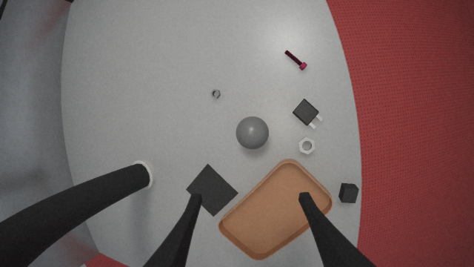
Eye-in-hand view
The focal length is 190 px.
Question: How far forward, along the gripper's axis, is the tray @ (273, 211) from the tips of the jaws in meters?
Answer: roughly 0.22 metres

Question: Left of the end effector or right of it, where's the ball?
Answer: right

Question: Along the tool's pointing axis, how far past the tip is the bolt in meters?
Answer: roughly 0.25 metres

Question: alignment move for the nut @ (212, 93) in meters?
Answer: 0.07 metres left and 0.07 metres up

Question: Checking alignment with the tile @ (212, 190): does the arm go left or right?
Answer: left

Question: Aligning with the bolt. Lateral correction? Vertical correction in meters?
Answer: 0.11 metres right and 0.15 metres up

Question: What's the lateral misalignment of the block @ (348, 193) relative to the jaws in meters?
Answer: 0.22 metres right

